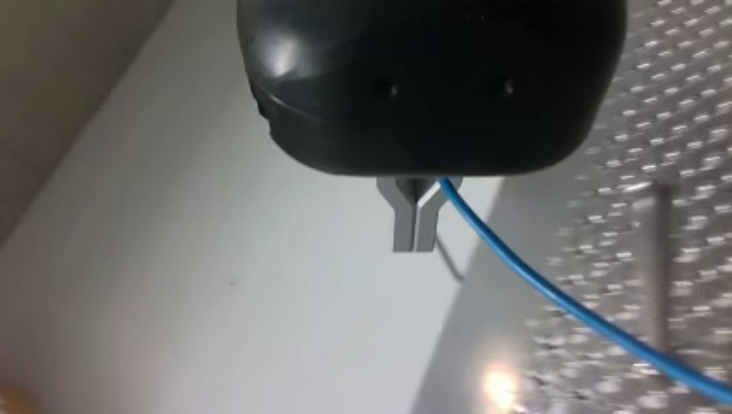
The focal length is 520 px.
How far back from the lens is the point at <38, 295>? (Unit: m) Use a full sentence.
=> The estimated depth of the point at <38, 295> from the camera is 1.641 m.
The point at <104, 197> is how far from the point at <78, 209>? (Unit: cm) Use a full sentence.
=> The estimated distance from the point at <104, 197> to the point at <78, 209> is 11.2 cm.
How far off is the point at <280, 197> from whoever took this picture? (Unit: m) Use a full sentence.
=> The camera is separated from the point at <280, 197> by 1.395 m.
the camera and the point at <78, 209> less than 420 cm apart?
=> Yes
